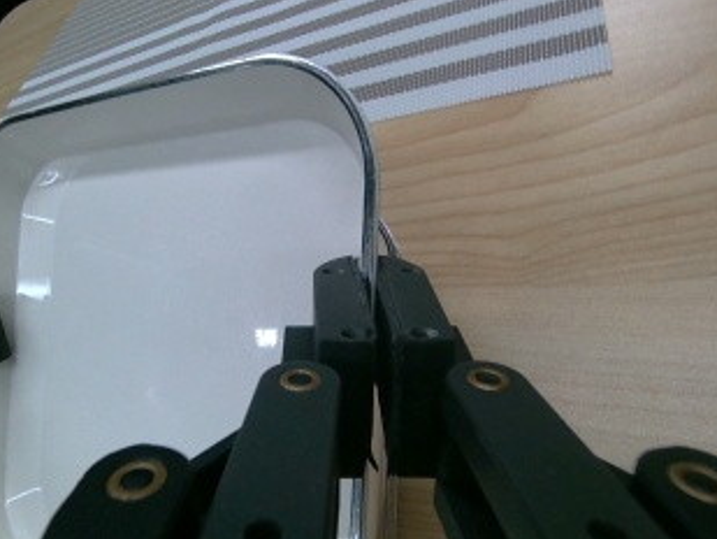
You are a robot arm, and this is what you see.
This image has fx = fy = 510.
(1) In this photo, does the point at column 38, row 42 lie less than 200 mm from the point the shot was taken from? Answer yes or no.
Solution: No.
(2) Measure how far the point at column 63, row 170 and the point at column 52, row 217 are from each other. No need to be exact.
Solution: 17 mm.
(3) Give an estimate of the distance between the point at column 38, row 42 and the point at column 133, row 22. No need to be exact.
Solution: 158 mm.
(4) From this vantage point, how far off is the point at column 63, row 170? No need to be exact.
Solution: 174 mm.
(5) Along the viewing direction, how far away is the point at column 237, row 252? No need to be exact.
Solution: 143 mm.
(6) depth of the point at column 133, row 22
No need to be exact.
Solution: 398 mm.
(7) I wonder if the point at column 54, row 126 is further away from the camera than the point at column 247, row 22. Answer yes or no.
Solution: No.
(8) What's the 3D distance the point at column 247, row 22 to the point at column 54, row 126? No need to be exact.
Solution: 190 mm.
